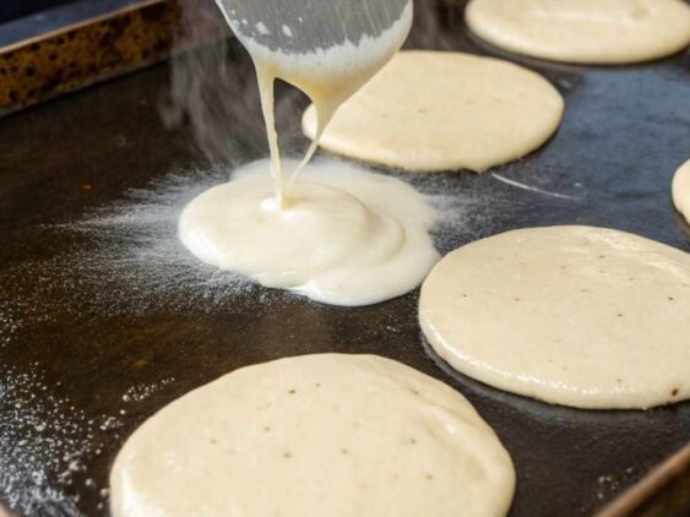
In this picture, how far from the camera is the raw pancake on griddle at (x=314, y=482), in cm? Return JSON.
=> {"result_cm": 69.4}
